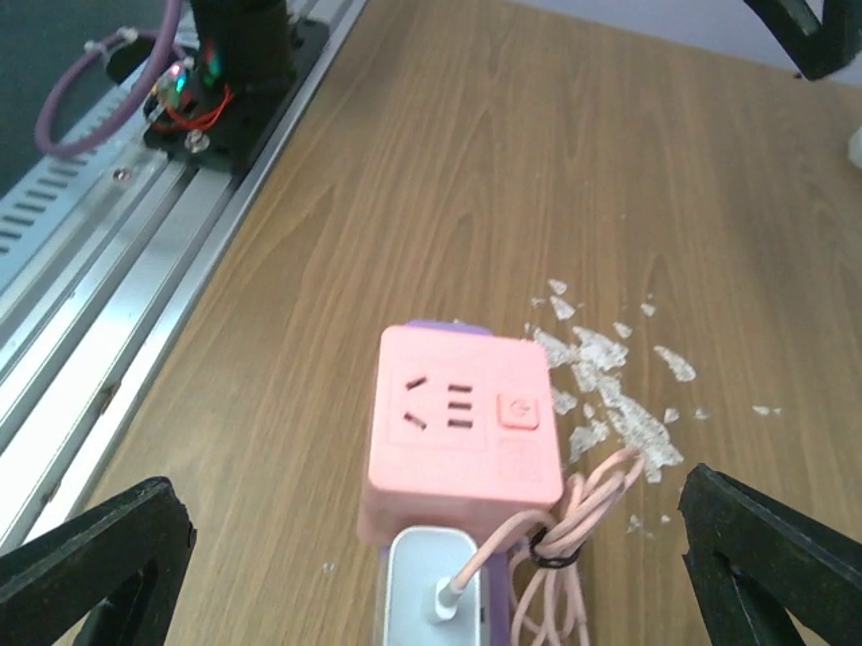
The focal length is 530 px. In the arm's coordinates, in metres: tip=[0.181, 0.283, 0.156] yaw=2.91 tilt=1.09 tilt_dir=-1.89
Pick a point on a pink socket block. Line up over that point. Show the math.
Pink socket block: at (465, 450)
Going straight down, the gripper lands at: (395, 577)
Error right in the image ≈ 0.019 m
Error up in the image ≈ 0.033 m
Image right, in the arm's axes = (cos(yaw), sin(yaw)) = (cos(2.91), sin(2.91)) = (-0.973, 0.230)
Image up, in the arm's axes = (-sin(yaw), cos(yaw)) = (-0.230, -0.973)
Move = error right × image right + error up × image up = 0.019 × (-0.973, 0.230) + 0.033 × (-0.230, -0.973) = (-0.026, -0.028) m
Target = tip + move = (0.181, 0.283) + (-0.026, -0.028) = (0.155, 0.255) m
Length of the move = √((-0.026)² + (-0.028)²) = 0.038 m
Lined up before moving (within 0.02 m)? 0.038 ≥ 0.02, so no
